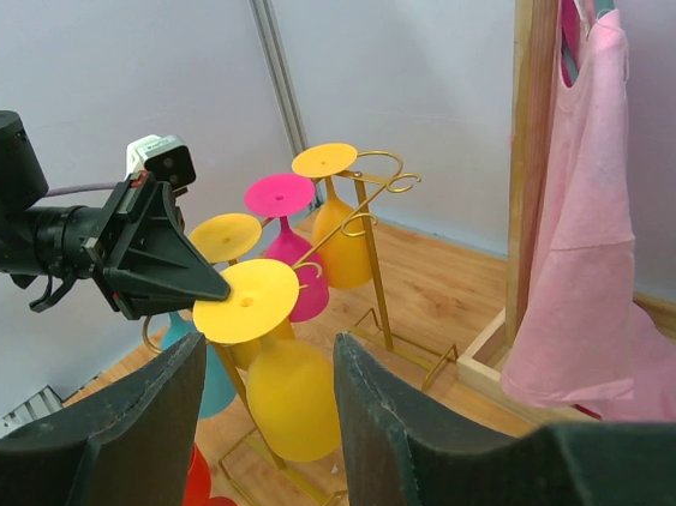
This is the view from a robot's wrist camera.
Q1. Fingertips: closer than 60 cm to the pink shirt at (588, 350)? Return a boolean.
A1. true

